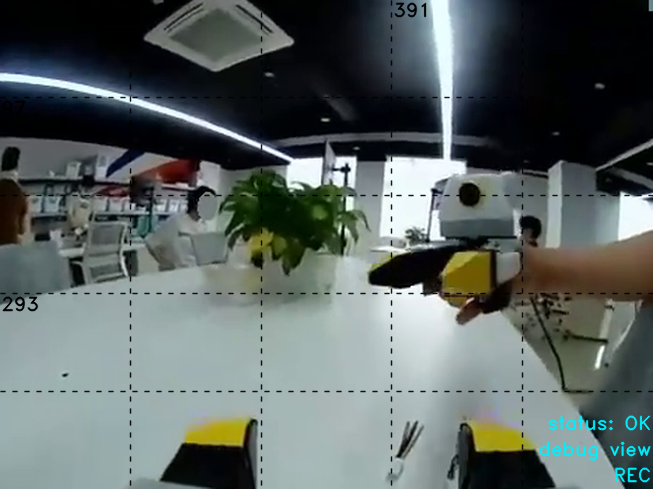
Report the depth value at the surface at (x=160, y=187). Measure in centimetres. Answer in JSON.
{"answer_cm": 398}
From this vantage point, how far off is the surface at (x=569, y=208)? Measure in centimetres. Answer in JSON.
{"answer_cm": 372}
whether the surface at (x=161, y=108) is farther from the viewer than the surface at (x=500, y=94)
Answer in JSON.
{"answer": true}
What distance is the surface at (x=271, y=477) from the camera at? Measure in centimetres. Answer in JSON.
{"answer_cm": 16}
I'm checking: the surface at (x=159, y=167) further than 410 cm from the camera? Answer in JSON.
{"answer": true}
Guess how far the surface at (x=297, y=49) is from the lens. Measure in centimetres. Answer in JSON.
{"answer_cm": 284}
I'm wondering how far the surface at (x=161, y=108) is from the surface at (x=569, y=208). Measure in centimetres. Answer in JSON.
{"answer_cm": 667}
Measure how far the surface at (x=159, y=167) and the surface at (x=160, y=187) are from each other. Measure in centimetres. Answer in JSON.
{"answer_cm": 194}
